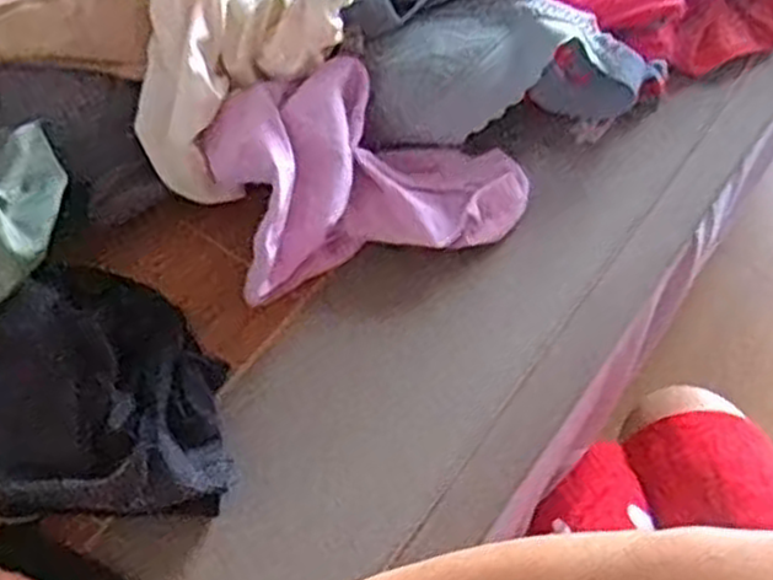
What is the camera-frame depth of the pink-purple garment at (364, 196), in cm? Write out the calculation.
Opposite edges: (251, 255), (528, 181)
Real size parallel to the image plane ≈ 17.8 cm
Size in the image = √((528 − 251)² + (255 − 181)²) = 287 px
Focal length ≈ 920 px
Distance = focal length × real size ÷ size in the image = 920 × 17.8 ÷ 287 = 57.1 cm
